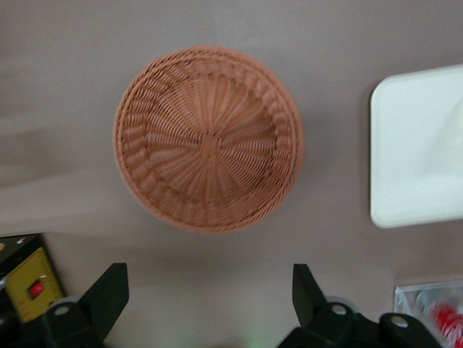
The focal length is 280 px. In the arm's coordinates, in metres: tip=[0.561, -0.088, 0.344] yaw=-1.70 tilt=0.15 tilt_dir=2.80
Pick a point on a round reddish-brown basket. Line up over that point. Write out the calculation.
Round reddish-brown basket: pixel (210, 146)
Spot straight below the gripper: (230, 149)
Gap right in the picture ~ -0.035 m
Gap up in the picture ~ 0.005 m
Picture right, in the arm's axes = (cos(yaw), sin(yaw)) = (cos(-1.70), sin(-1.70)) = (-0.129, -0.992)
Picture up, in the arm's axes = (-sin(yaw), cos(yaw)) = (0.992, -0.129)
Move = gap right * picture right + gap up * picture up = -0.035 * (-0.129, -0.992) + 0.005 * (0.992, -0.129) = (0.009, 0.034) m
Goal = tip + move = (0.561, -0.088) + (0.009, 0.034) = (0.570, -0.054) m
Distance to move = sqrt(0.009**2 + 0.034**2) = 0.035 m
Lined up before the move (within 0.02 m)? 0.035 >= 0.02, so no
